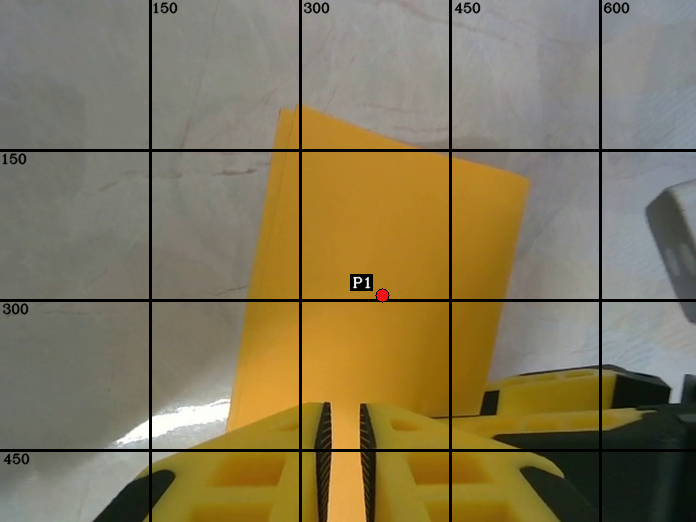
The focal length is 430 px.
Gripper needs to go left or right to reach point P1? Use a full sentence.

In the photo, point P1 is found to the right of the gripper.

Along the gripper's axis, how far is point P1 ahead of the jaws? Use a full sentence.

The approach depth from the fingertips to point P1 is about 4.4 centimeters.

